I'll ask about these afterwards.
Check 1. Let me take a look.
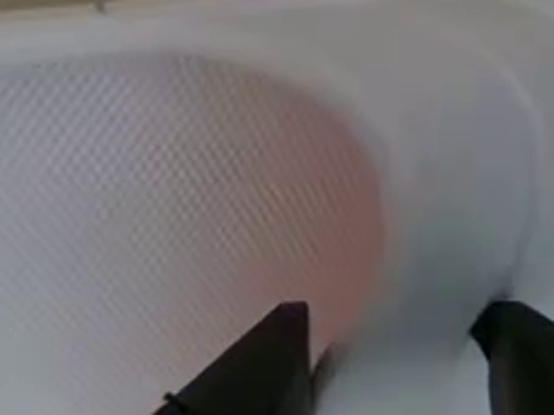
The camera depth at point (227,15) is 140 millimeters.
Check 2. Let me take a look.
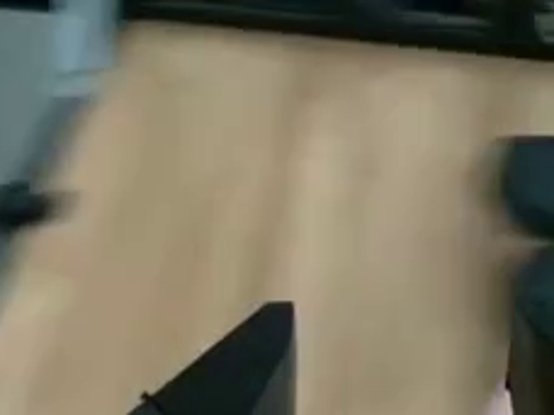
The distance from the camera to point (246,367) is 82 millimeters.
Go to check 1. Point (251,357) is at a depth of 84 millimeters.
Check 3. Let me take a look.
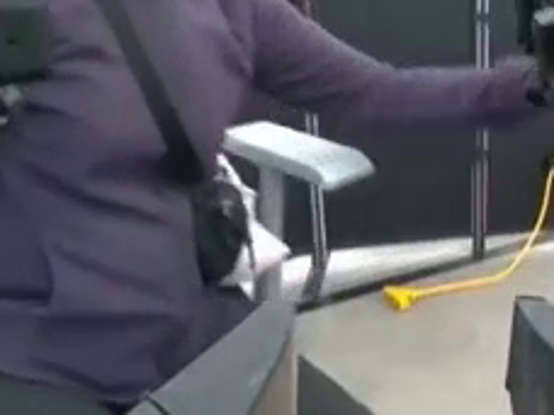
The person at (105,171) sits 656 millimeters from the camera.
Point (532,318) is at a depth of 95 millimeters.
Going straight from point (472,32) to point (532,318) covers 2339 millimeters.
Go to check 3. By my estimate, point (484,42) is 2313 millimeters from the camera.
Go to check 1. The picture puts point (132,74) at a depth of 141 millimeters.
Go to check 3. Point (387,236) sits 2348 millimeters from the camera.
